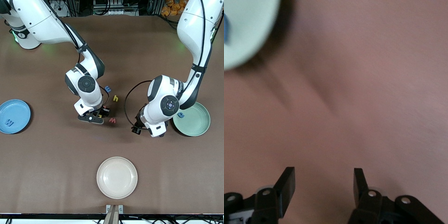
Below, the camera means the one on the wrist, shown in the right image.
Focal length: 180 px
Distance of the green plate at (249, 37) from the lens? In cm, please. 19.7
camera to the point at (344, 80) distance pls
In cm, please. 22.0
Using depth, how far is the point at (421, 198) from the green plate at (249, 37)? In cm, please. 32.1
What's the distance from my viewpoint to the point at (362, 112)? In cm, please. 23.3
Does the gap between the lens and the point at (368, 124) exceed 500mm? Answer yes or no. No.
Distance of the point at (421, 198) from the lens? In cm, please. 27.5
